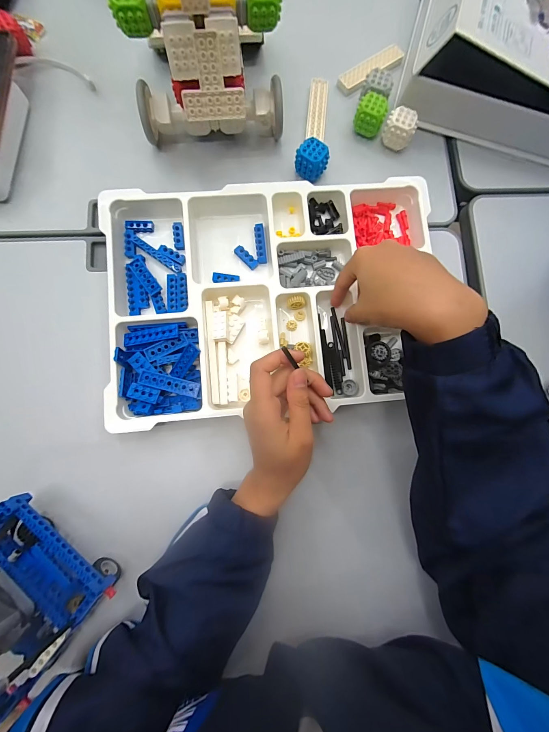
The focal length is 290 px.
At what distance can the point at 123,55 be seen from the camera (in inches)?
15.52

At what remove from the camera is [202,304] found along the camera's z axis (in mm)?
326

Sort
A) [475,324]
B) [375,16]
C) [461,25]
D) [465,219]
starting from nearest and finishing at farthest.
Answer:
1. [475,324]
2. [461,25]
3. [465,219]
4. [375,16]

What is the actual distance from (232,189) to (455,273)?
0.298 metres

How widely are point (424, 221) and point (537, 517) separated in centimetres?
31.1

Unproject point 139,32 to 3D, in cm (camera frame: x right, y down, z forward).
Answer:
(-12.8, -31.7, 28.0)

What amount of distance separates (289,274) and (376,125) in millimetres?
228

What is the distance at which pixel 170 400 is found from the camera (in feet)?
1.081

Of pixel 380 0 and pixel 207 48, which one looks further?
pixel 380 0

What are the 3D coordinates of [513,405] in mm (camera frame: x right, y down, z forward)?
(177, 29, 218)

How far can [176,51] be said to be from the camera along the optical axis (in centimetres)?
27.8

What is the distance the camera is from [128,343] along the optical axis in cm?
32.5

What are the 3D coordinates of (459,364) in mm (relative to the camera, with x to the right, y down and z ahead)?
(132, -1, 210)

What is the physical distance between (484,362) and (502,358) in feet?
0.052

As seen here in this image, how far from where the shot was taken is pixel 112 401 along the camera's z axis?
304 mm

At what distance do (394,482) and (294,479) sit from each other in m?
0.137

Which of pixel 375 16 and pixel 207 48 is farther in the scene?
pixel 375 16

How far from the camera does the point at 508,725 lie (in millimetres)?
179

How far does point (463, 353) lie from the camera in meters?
0.209

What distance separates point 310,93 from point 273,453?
0.460 m

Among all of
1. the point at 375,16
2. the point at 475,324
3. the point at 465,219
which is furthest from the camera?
the point at 375,16

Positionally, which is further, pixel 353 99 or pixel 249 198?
pixel 353 99

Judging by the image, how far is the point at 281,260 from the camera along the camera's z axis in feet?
1.139
